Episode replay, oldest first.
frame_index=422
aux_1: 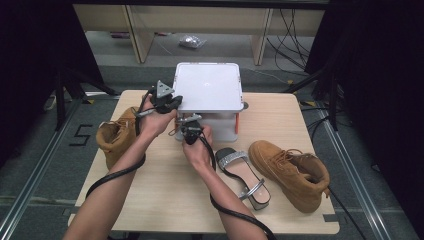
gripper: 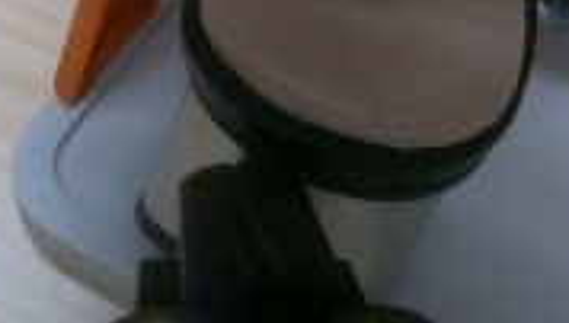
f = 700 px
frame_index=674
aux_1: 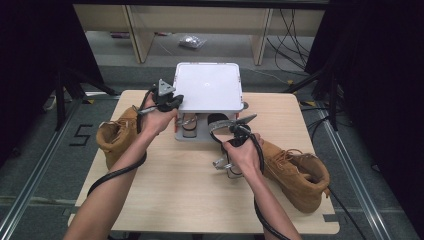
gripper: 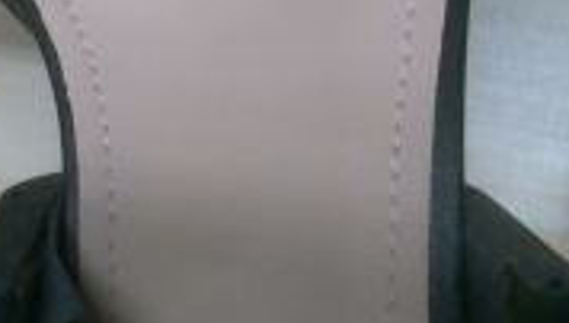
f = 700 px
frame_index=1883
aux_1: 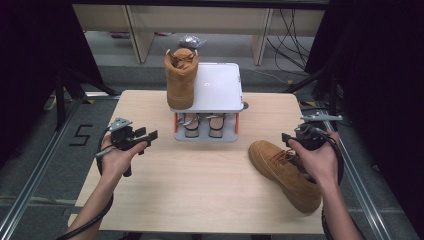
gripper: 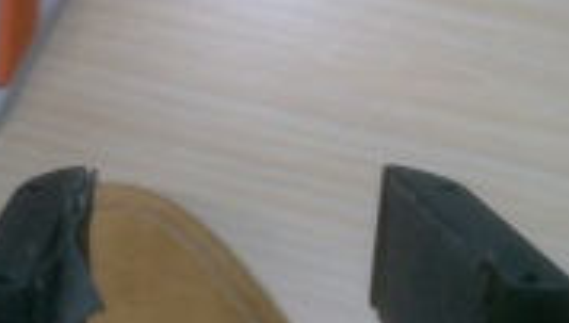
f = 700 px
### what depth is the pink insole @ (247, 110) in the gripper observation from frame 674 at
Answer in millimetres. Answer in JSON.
{"answer_mm": 80}

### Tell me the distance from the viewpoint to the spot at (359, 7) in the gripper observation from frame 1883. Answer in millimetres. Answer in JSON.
{"answer_mm": 361}

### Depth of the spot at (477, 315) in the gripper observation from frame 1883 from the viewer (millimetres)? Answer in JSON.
{"answer_mm": 77}

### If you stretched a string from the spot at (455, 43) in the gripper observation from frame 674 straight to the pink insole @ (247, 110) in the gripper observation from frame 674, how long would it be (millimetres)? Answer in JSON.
{"answer_mm": 25}

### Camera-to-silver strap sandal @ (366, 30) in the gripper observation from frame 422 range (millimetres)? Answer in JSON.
{"answer_mm": 104}

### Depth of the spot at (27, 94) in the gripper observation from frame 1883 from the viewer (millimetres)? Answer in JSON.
{"answer_mm": 317}

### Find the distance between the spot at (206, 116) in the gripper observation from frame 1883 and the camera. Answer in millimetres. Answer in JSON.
{"answer_mm": 319}

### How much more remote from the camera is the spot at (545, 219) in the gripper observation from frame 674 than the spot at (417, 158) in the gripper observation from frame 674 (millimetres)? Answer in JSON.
{"answer_mm": 75}

